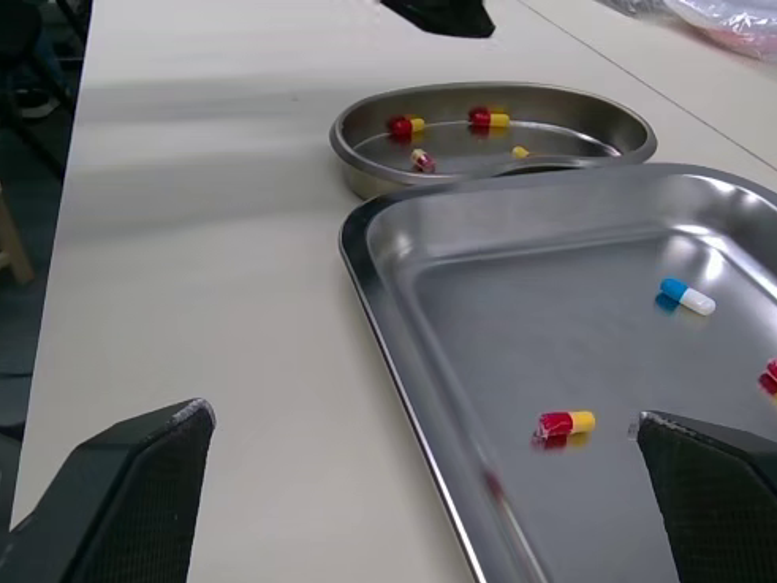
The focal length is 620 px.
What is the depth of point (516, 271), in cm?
28.0
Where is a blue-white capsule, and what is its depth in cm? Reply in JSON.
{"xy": [673, 289], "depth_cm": 26.6}
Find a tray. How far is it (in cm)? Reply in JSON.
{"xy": [572, 130], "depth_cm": 38.5}
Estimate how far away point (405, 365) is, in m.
0.200
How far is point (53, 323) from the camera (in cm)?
24.7
